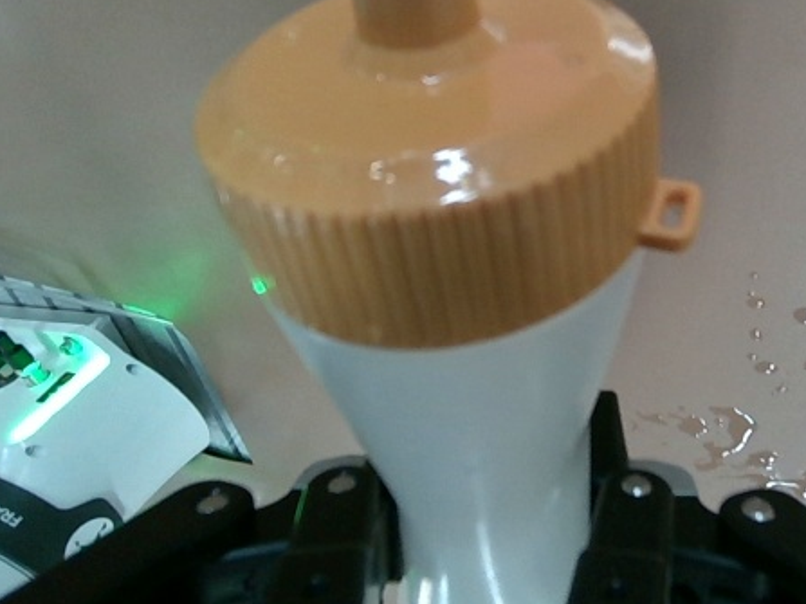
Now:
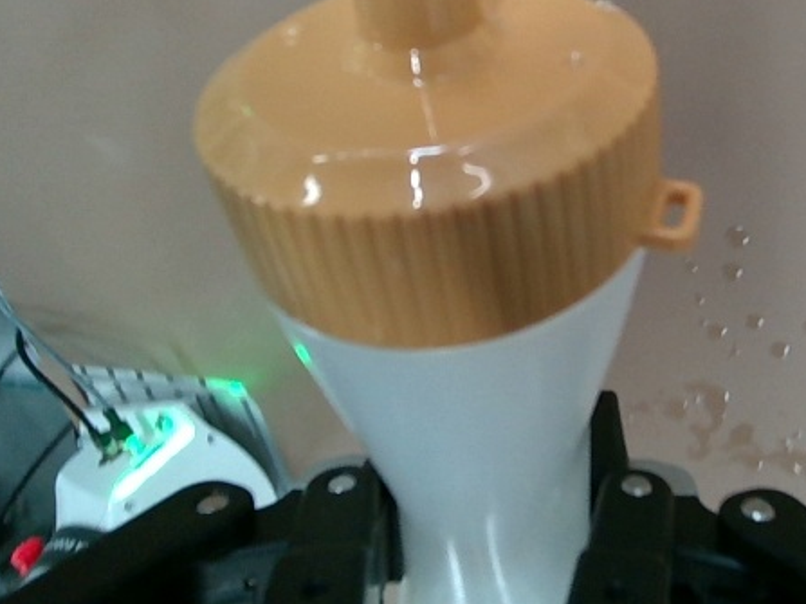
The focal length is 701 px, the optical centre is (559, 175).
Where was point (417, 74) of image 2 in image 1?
moved
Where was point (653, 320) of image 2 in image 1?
[694, 343]
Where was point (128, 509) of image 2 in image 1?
[31, 453]
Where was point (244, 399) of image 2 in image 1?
[170, 327]
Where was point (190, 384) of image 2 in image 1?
[103, 305]
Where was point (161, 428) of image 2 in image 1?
[68, 351]
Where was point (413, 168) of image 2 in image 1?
moved
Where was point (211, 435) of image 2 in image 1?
[132, 364]
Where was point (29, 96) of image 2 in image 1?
out of view
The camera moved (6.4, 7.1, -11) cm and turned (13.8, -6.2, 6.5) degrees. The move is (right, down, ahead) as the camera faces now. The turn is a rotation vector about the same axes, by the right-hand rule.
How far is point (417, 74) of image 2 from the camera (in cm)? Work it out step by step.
Match in image 1: it moved, so can't triangulate
Depth ≈ 7.7 cm
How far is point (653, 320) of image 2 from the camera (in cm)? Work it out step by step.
Match in image 1: (694, 343)
Lens distortion: small
Without the rotation = (694, 343) rotated by (-13.8, 6.2, -6.5) degrees = (823, 521)
Disparity in y = 521 - 320 = 201 px
Pixels from centre = 521 - 175 = 346 px
Depth = (focal length · move down - pixels from centre · move ahead) / disparity = (701 · 7.1 - 346 · (-11)) / 201 = (4977.1 - (-3806)) / 201 = 8783.1 / 201 = 43.7 cm
